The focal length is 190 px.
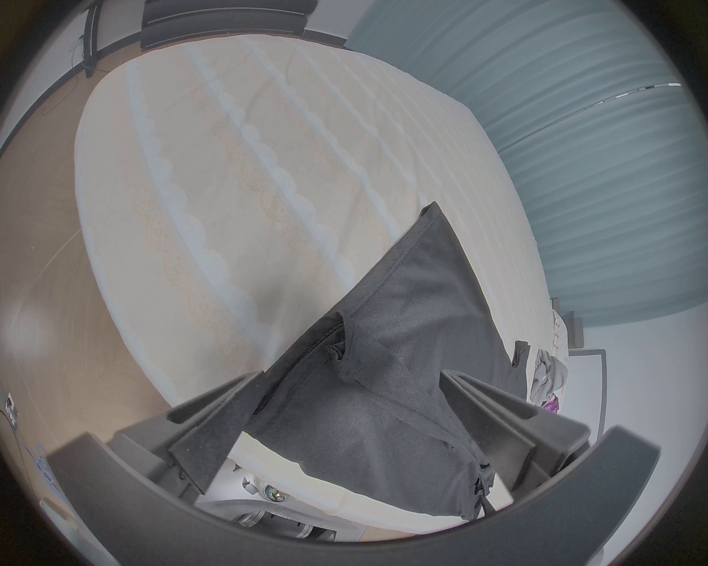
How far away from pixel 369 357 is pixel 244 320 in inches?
3.64

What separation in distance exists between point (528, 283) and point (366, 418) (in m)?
0.728

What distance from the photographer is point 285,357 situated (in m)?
0.117

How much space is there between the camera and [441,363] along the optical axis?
0.197m

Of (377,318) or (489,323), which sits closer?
(377,318)

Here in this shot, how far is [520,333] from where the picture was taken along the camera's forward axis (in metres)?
0.396

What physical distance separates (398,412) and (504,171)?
1.198 meters

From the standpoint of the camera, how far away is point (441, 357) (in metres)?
0.198

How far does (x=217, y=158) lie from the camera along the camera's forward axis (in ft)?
0.359

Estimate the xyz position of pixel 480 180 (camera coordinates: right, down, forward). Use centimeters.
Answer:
(33.5, -27.1, 40.9)

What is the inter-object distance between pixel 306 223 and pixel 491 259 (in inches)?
14.43

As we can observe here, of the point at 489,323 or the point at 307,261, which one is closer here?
the point at 307,261

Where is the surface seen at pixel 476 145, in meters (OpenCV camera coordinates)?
(0.449, -0.499, 0.524)

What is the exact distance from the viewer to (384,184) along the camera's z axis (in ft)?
0.646

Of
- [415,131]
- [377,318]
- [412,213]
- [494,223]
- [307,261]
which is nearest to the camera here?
[307,261]

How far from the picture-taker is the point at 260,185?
12.6 cm

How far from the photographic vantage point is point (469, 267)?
0.248m

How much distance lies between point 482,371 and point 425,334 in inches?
6.75

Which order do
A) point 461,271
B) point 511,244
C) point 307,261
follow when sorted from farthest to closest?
point 511,244, point 461,271, point 307,261

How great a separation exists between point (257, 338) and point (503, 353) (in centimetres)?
41.3

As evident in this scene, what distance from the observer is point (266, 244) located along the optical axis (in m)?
0.123

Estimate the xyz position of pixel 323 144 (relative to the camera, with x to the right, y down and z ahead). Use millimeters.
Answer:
(-29, -138, 164)

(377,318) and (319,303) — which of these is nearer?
(319,303)
